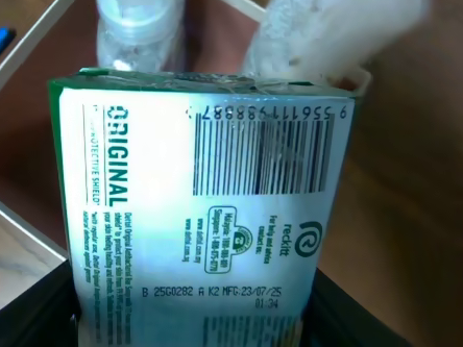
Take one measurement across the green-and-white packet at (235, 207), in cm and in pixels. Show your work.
Actual span ≈ 5.0 cm
Opposite edges: (64, 207), (331, 207)
Apparent span = 331 - 64 = 267 px
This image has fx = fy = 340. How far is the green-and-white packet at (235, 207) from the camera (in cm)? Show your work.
Depth = focal length · actual span / apparent span = 340 · 5.0 / 267 = 6.4 cm
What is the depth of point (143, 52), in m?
0.19
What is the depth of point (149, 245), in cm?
6.6
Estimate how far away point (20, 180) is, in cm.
27.9
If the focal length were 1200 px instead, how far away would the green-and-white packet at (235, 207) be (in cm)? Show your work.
Depth = focal length · actual span / apparent span = 1200 · 5.0 / 267 = 22.5 cm
